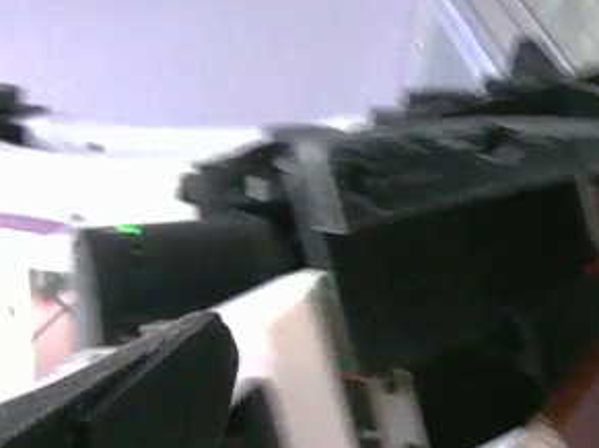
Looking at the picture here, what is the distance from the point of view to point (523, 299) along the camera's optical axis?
0.238m

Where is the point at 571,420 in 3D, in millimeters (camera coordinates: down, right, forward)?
(42, 58, 185)

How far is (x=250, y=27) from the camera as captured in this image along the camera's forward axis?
2.668 ft

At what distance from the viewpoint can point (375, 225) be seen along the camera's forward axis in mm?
221

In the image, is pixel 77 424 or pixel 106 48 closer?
pixel 77 424

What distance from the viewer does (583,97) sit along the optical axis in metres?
0.225

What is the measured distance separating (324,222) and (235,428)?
0.179 ft

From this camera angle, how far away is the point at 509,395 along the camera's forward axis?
0.813 feet

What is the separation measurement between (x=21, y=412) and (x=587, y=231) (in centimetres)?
17.6

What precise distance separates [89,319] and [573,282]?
0.138 meters

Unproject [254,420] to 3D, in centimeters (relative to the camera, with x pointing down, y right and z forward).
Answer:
(4.8, -1.0, 22.9)

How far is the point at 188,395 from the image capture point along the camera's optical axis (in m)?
0.136

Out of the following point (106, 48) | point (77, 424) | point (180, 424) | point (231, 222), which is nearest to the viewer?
point (77, 424)

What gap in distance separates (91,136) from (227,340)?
1.311ft

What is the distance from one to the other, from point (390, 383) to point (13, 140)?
0.338 m

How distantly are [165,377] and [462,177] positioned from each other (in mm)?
100

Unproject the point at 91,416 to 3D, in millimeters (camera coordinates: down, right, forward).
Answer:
(22, -22, 109)

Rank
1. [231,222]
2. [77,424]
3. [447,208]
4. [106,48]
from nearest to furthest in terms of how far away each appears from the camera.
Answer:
[77,424]
[447,208]
[231,222]
[106,48]

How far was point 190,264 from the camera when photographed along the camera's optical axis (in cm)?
28.6

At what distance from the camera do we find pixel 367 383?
233mm

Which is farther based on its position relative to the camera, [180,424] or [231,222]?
[231,222]

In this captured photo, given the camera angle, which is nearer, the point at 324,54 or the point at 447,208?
the point at 447,208

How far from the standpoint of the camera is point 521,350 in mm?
247
